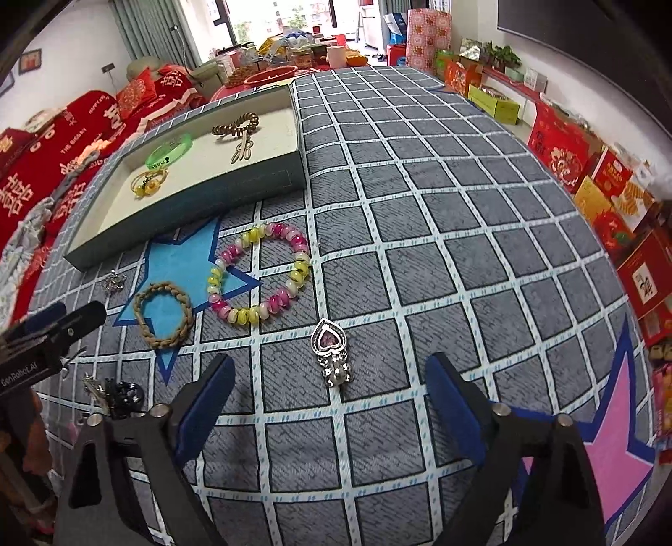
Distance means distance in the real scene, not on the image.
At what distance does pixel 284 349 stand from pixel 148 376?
0.100 metres

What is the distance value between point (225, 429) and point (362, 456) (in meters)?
0.071

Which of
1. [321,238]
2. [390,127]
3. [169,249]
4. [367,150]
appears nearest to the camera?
[321,238]

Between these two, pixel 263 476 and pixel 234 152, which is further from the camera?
pixel 234 152

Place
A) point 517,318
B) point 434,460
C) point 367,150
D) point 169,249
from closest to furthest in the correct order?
point 434,460 < point 517,318 < point 169,249 < point 367,150

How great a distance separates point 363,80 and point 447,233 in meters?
0.360

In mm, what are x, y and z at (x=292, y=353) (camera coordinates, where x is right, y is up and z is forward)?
(-19, -34, 130)

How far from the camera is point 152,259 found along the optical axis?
183 millimetres

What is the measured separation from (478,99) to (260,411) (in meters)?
2.114

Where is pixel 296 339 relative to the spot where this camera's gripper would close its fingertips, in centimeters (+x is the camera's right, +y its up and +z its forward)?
(-1.8, 0.9, 0.5)

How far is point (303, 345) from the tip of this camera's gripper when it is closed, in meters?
0.016

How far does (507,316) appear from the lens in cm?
12.1

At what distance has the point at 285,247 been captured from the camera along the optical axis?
166 millimetres

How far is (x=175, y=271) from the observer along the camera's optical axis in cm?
17.2

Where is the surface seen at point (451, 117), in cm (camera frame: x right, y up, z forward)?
(14.6, 20.2, 23.5)

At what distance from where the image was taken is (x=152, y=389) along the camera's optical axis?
12.8cm

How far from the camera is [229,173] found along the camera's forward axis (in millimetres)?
162

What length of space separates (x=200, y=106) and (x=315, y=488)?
2.637 metres

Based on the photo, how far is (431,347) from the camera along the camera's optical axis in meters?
0.121

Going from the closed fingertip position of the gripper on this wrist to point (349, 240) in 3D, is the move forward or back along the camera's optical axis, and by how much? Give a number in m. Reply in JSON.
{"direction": "forward", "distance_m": 0.029}

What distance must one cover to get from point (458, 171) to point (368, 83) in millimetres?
270

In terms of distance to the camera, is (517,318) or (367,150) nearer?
(517,318)

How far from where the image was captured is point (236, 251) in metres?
0.165

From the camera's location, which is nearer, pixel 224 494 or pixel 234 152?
pixel 224 494

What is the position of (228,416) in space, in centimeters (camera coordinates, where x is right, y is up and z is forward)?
(-5.3, -6.8, 11.6)

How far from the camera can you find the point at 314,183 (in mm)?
193

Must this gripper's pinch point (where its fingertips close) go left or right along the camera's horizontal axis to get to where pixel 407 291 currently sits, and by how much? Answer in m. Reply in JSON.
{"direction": "right", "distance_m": 0.042}
